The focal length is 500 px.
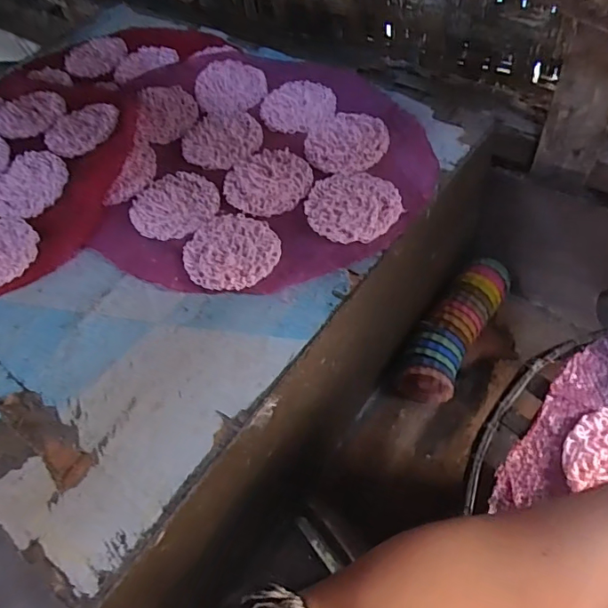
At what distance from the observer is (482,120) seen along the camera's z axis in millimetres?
484

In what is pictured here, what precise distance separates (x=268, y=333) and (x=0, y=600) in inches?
48.76

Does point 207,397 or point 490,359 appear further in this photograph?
point 490,359

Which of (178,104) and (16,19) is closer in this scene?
(178,104)

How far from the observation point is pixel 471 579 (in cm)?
23.1

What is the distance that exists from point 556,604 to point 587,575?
0.02 meters

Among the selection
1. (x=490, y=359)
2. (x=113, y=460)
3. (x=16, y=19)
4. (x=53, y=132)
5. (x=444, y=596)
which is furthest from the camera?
(x=16, y=19)

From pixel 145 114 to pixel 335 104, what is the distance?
0.20 m

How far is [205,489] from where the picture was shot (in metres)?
0.33

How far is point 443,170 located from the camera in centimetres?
45.2

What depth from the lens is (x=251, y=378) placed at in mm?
363

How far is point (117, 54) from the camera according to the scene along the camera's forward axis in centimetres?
61.7

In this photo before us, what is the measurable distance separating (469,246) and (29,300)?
1.521 feet

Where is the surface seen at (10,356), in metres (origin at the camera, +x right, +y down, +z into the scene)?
(-0.233, 0.042, 0.397)

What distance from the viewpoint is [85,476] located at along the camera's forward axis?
0.34 meters

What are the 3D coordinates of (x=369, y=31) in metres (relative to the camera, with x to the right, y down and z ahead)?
(0.096, -0.400, 0.733)

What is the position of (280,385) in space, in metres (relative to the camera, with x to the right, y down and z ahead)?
(-0.017, 0.058, 0.357)

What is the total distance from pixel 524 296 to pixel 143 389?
1.590ft

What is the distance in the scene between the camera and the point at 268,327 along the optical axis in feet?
1.27

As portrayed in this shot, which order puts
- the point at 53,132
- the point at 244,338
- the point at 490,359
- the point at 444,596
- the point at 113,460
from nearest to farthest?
1. the point at 444,596
2. the point at 113,460
3. the point at 244,338
4. the point at 53,132
5. the point at 490,359

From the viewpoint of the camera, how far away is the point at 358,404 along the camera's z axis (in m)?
0.57

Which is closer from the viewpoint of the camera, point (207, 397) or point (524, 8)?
point (207, 397)

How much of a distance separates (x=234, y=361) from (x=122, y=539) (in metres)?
0.14
